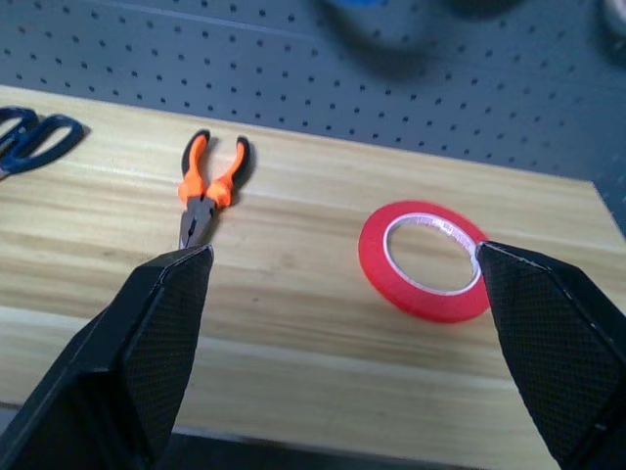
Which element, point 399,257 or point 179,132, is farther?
point 179,132

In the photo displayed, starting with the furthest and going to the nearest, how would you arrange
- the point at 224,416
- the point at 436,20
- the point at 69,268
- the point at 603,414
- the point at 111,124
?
the point at 111,124 > the point at 436,20 > the point at 69,268 > the point at 224,416 > the point at 603,414

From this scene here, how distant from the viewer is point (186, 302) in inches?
3.25

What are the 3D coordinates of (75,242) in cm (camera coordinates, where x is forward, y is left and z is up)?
(28.1, 17.1, -0.6)

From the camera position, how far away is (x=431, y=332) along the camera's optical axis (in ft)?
0.880

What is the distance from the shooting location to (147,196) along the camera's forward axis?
0.318 metres

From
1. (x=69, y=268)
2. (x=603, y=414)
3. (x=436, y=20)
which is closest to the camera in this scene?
(x=603, y=414)

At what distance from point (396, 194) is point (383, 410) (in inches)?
7.63

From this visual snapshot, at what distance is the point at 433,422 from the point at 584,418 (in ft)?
0.616

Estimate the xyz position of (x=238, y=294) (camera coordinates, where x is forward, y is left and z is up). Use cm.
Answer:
(26.9, 4.9, -4.2)

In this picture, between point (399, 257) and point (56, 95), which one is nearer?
point (399, 257)

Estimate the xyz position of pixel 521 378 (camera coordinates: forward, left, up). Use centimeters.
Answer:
(8.1, -4.5, -3.1)

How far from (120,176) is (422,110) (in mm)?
285

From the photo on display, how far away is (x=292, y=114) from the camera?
389 mm

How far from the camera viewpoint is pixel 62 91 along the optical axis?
39.3 cm

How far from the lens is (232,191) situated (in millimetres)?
332

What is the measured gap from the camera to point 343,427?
0.222 metres

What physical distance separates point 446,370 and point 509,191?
21.5cm

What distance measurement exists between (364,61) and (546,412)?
33.1 centimetres

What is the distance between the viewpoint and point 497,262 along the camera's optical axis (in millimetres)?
94

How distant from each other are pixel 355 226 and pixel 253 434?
0.576 ft

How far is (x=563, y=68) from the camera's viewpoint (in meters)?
0.331

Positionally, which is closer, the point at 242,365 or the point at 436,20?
the point at 242,365
